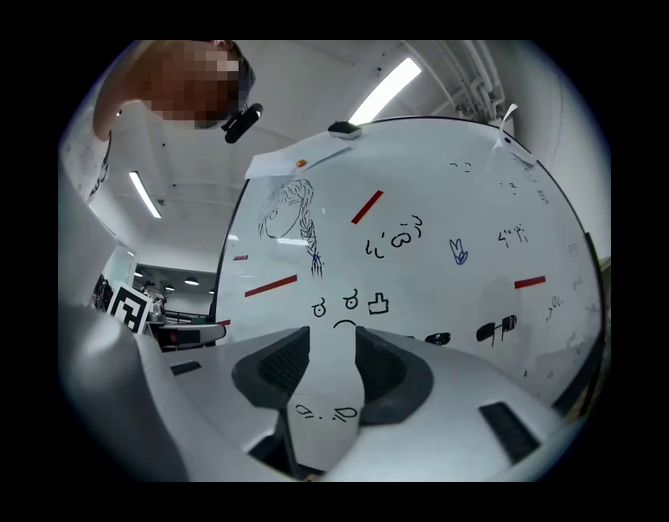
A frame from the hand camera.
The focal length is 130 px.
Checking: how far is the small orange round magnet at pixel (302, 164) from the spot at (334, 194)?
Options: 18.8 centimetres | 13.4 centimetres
18.8 centimetres
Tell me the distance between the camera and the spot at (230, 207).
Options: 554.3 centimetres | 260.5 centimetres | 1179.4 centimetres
260.5 centimetres
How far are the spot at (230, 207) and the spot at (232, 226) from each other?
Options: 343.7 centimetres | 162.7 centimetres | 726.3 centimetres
343.7 centimetres
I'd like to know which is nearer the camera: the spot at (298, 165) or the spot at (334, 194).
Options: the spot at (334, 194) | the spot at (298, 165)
the spot at (334, 194)
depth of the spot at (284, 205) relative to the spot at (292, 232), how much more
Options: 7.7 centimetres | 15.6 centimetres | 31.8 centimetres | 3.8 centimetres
3.8 centimetres
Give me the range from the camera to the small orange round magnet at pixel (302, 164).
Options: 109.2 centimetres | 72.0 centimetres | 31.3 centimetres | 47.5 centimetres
31.3 centimetres
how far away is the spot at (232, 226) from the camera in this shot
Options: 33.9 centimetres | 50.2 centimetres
33.9 centimetres
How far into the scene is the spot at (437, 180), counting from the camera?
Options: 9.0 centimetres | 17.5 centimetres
17.5 centimetres
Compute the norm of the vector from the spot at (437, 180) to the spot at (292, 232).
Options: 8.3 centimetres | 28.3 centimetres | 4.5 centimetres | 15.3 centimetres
28.3 centimetres
